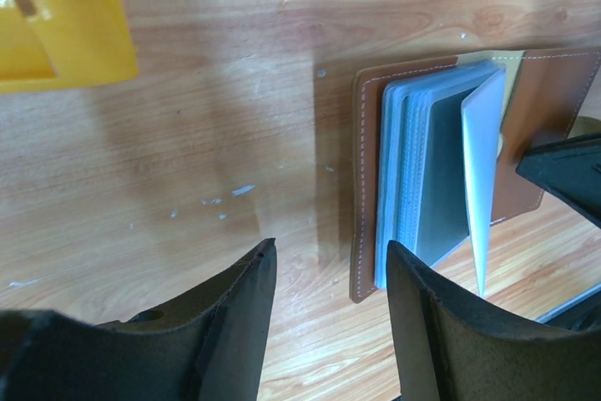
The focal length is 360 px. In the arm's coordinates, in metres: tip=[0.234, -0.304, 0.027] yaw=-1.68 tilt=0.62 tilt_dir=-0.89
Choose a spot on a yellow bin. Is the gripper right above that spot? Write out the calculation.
Yellow bin: at (50, 43)
Where the gripper would land: (310, 224)
Gap right in the picture ≈ -0.070 m
Gap up in the picture ≈ 0.079 m
Picture right, in the arm's axes = (cos(yaw), sin(yaw)) = (cos(-1.68), sin(-1.68)) = (-0.109, -0.994)
Picture up, in the arm's axes = (-sin(yaw), cos(yaw)) = (0.994, -0.109)
Move = gap right × picture right + gap up × picture up = -0.070 × (-0.109, -0.994) + 0.079 × (0.994, -0.109) = (0.086, 0.061) m
Goal = tip + move = (0.234, -0.304) + (0.086, 0.061) = (0.320, -0.243) m
Distance to move = √(0.086² + 0.061²) = 0.105 m
Lined up (within 0.02 m)? 0.105 ≥ 0.02, so no
